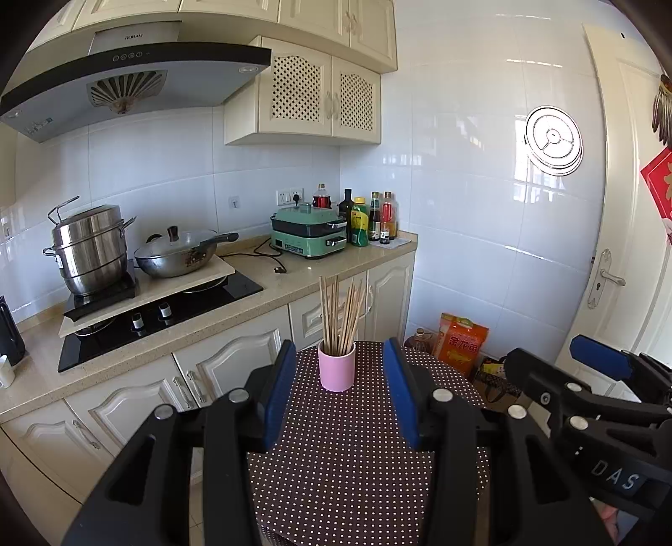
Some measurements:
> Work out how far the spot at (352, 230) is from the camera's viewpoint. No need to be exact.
Approx. 131 centimeters.
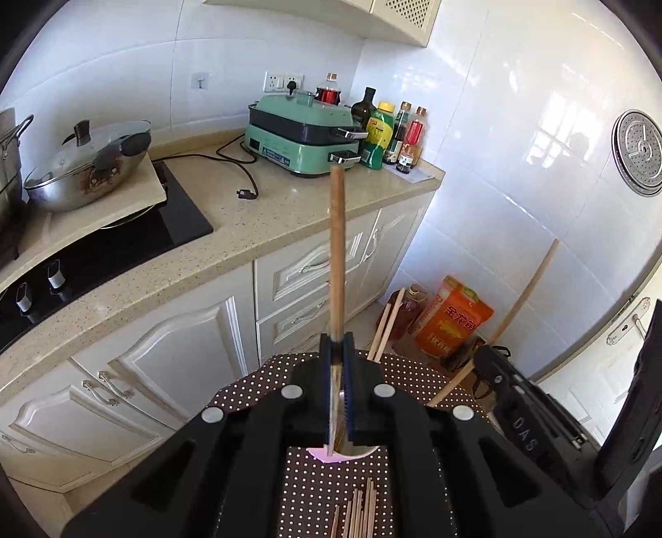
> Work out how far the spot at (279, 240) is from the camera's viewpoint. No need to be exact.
Approx. 49 centimeters.
